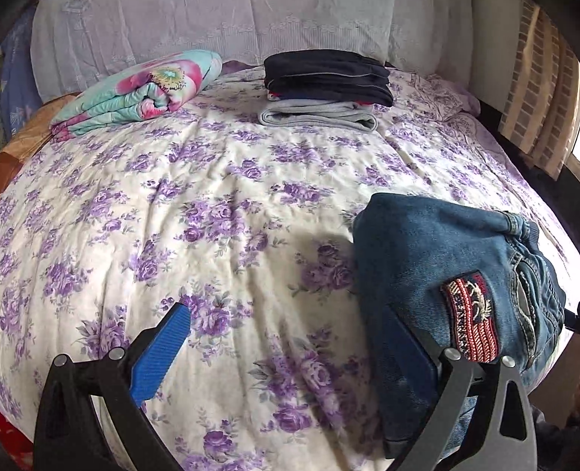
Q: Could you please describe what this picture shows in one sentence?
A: Two black grippers reach over a bed with a floral cover, where the right one is at a piece of denim clothing and folded fabrics lie towards the far end.
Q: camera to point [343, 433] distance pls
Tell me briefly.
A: About 94 mm.
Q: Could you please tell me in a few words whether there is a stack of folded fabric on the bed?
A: Yes, there is.
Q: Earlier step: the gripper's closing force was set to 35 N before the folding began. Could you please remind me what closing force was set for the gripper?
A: It was 35 N.
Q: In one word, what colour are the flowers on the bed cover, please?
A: Purple
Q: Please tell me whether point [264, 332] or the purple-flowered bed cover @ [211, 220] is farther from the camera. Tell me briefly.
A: The purple-flowered bed cover @ [211, 220] is deeper.
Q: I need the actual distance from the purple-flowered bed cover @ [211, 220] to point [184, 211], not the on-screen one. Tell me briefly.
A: Looks like 34 mm.
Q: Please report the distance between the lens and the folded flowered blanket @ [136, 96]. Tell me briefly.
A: Its depth is about 349 mm.
